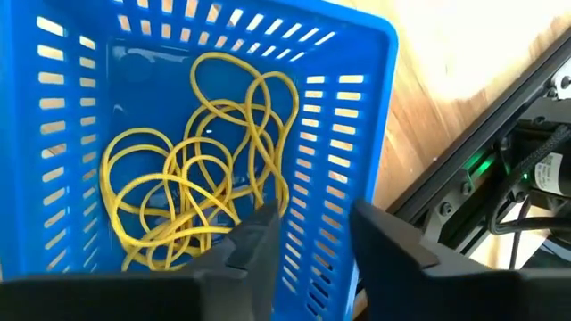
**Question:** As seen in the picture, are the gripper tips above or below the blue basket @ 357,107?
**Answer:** Below

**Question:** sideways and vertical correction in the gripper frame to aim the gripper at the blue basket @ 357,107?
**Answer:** 16 millimeters right; 35 millimeters up

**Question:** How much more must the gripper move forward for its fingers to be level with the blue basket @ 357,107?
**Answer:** Roughly 22 millimeters

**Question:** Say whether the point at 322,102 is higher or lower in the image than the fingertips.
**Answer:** Higher

